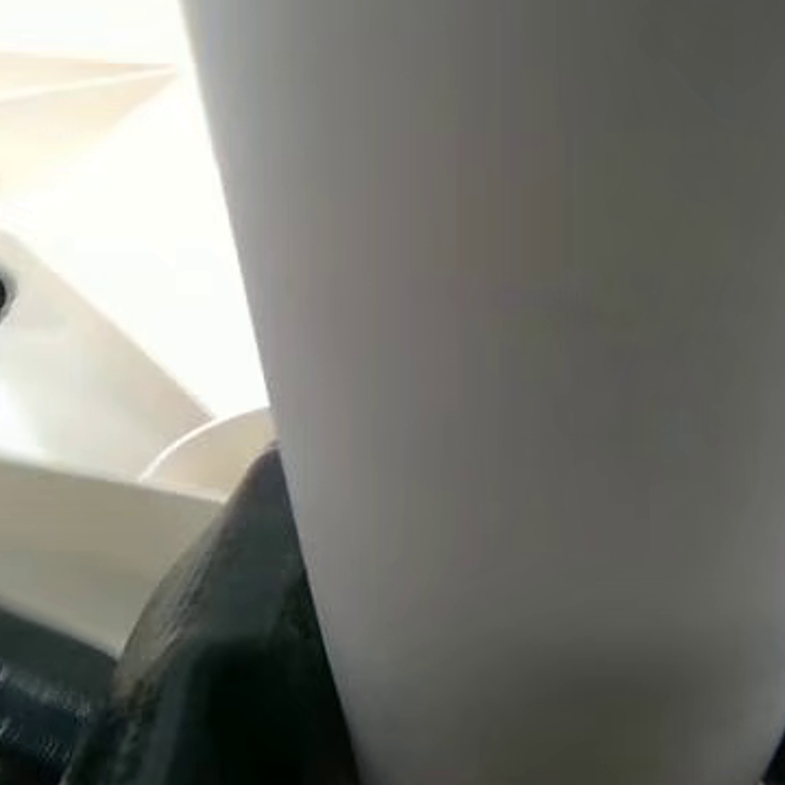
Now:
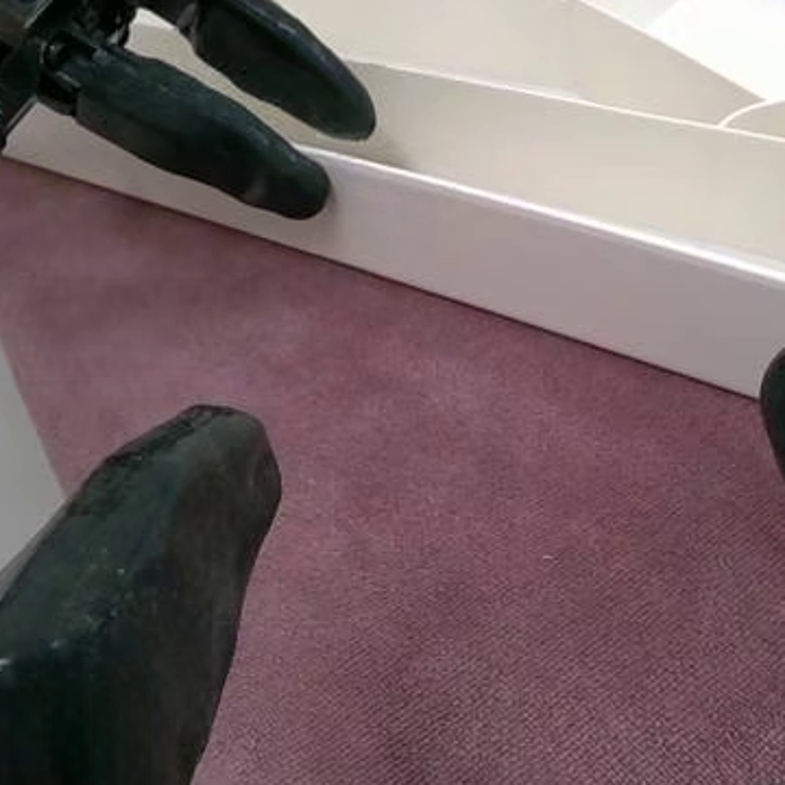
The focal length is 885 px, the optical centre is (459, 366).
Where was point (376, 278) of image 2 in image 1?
out of view
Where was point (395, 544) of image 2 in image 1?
out of view
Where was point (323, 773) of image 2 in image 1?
out of view
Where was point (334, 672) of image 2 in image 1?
out of view
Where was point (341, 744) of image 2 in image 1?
out of view
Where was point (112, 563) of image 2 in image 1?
on the gripper
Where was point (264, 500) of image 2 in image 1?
on the gripper
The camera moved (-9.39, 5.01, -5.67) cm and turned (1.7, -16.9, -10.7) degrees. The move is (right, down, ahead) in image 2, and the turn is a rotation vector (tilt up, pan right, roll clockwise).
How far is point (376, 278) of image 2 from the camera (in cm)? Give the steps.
Same point in image 1: out of view, so can't triangulate
Depth by eye ≈ 27.5 cm
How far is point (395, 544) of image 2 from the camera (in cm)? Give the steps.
Same point in image 1: out of view, so can't triangulate
Depth by eye ≈ 20.1 cm
